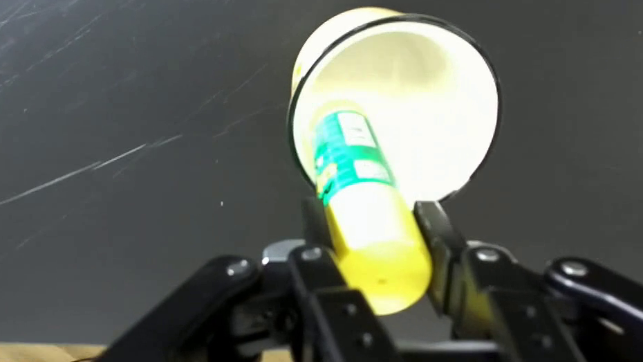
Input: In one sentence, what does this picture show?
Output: A black robotic gripper holds a yellow and green tube over a white cup with a dark rim on a scratched black surface.
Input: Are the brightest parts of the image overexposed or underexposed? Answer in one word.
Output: Overexposed
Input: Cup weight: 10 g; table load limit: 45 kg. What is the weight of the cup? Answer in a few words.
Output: 10 g
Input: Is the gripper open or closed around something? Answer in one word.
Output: Closed
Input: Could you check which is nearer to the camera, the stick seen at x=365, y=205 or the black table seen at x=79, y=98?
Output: The stick.
